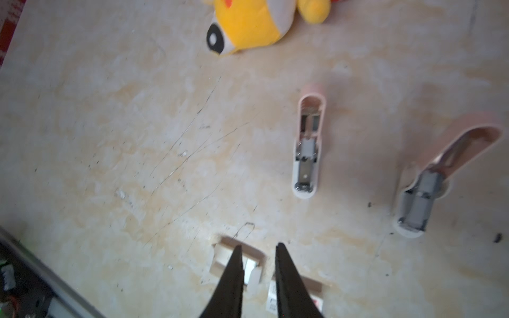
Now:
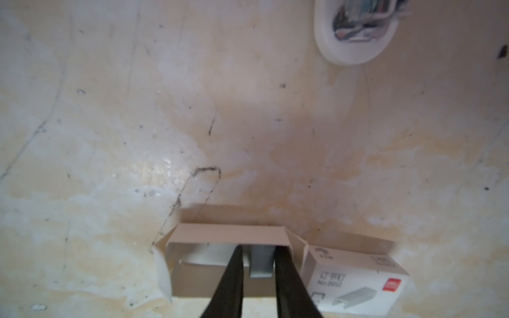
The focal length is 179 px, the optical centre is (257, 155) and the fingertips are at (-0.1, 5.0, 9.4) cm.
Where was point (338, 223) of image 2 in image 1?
[302, 268]
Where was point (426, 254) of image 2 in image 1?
[359, 313]
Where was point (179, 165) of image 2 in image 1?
[241, 219]
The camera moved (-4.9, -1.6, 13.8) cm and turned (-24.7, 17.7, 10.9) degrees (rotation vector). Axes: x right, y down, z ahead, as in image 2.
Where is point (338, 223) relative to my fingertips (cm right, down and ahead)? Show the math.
In image 1: (302, 268)
Lens distortion: small
With the camera's turn undone = (302, 268) rotated by (24.7, -17.7, -10.9) degrees = (253, 173)
Parallax in x = 253 − 338 = -85 px
Pixels from centre = 253 − 257 = -4 px
Depth = (focal length × move right − pixels from centre × move ahead) ÷ parallax = (179 × (-4.9) − (-4) × 13.8) ÷ (-85) = (-877.1 − (-55.2)) ÷ (-85) = -821.9 ÷ (-85) = 9.7 cm
Right of the camera ≈ 4.3 cm
Down from the camera ≈ 3.5 cm
From the fingertips = (right, down, depth) − fingertips = (4.3, 3.5, 9.7) − (-0.1, 5.0, 9.4) = (4.4, -1.5, 0.3) cm
Between the fingers? maybe
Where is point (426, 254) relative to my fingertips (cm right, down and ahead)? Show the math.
In image 1: (359, 313)
Lens distortion: small
With the camera's turn undone = (359, 313) rotated by (24.7, -17.7, -10.9) degrees = (296, 189)
Parallax in x = 296 − 426 = -130 px
Pixels from centre = 296 − 257 = 39 px
Depth = (focal length × move right − pixels from centre × move ahead) ÷ parallax = (179 × (-4.9) − 39 × 13.8) ÷ (-130) = (-877.1 − 538.2) ÷ (-130) = -1415.3 ÷ (-130) = 10.9 cm
Right of the camera ≈ 10.3 cm
Down from the camera ≈ 5.7 cm
From the fingertips = (right, down, depth) − fingertips = (10.3, 5.7, 10.9) − (-0.1, 5.0, 9.4) = (10.4, 0.7, 1.5) cm
Between the fingers? no
